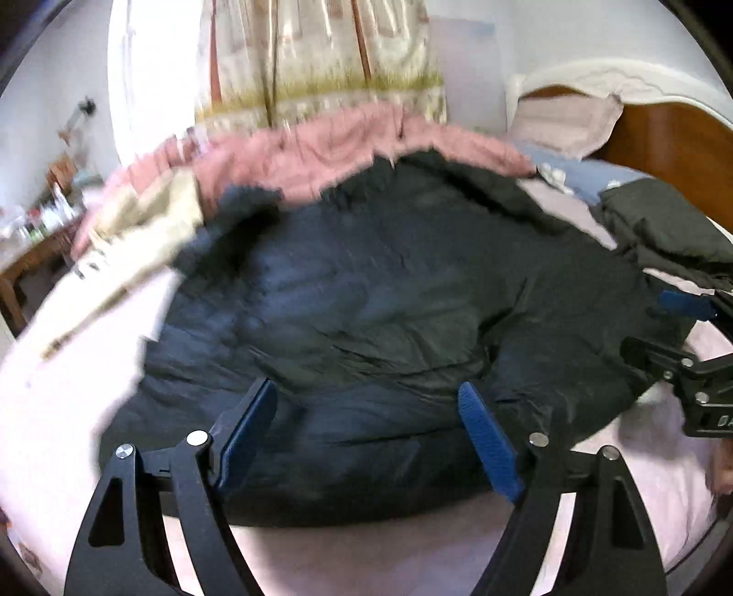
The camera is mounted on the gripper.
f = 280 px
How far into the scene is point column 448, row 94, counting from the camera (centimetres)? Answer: 106.8
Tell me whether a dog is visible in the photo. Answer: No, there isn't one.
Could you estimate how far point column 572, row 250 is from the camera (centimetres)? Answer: 26.7
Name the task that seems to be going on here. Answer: Folding or arranging clothes
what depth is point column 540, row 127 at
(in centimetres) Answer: 69.9
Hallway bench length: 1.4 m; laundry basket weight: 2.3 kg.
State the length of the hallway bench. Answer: The hallway bench is 1.4 m long.
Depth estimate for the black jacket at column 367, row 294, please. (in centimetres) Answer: 23.3
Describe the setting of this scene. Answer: It is a bedroom with a curtained window and a bed that has a wooden headboard.
